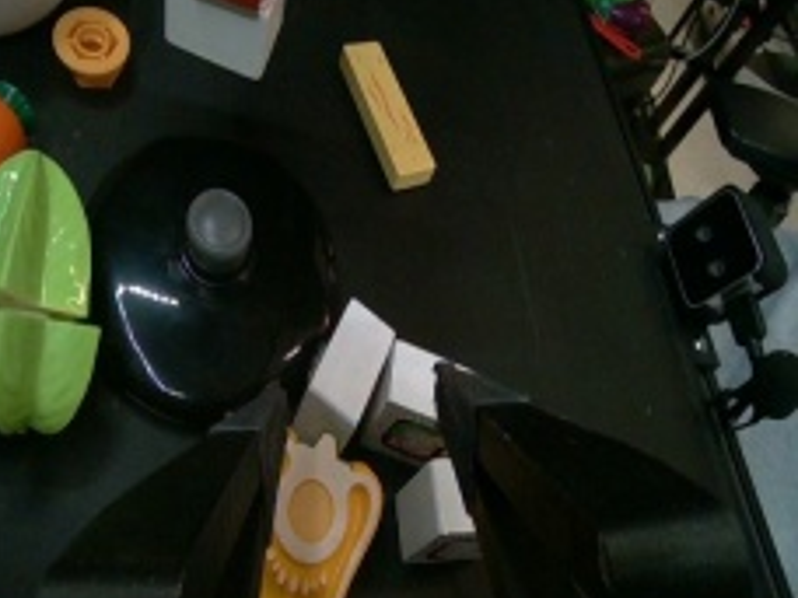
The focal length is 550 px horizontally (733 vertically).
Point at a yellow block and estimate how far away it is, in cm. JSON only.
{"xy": [390, 113], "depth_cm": 32.1}
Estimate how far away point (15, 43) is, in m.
0.273
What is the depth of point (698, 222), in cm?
33.3
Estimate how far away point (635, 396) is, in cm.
30.9
